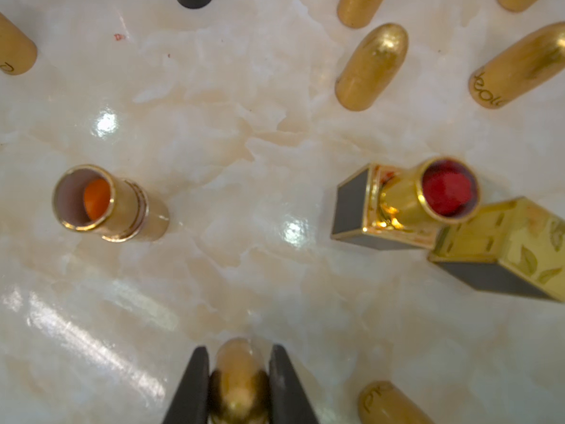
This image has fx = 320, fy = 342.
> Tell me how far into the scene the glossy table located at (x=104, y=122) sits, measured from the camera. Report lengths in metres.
0.13 m
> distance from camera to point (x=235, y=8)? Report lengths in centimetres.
15 cm
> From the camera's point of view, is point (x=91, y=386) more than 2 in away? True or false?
true
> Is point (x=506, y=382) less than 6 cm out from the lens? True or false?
false
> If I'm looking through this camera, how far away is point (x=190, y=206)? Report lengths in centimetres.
14 cm
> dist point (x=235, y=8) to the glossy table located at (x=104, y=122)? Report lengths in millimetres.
82 mm
